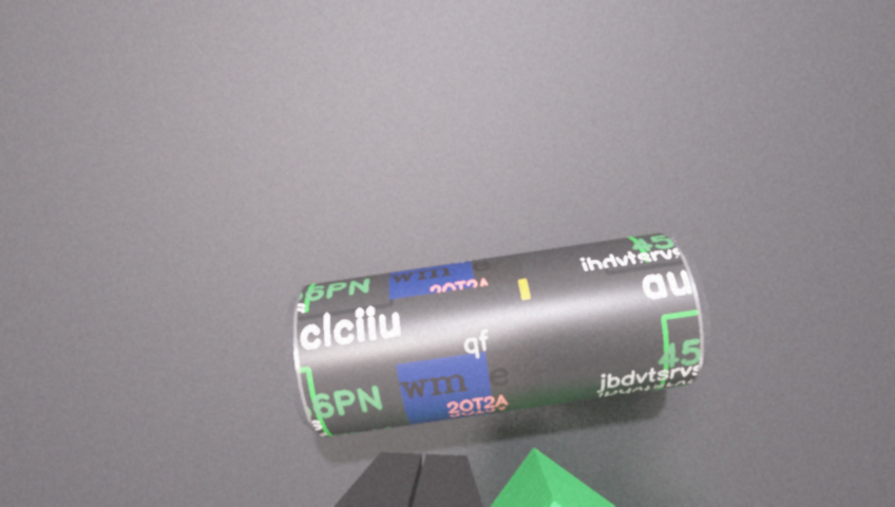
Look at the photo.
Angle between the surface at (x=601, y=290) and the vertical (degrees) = 62
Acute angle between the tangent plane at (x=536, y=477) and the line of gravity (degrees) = 0
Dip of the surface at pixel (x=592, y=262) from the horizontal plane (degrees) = 52
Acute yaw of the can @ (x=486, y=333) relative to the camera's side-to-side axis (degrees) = 8
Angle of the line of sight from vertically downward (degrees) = 1
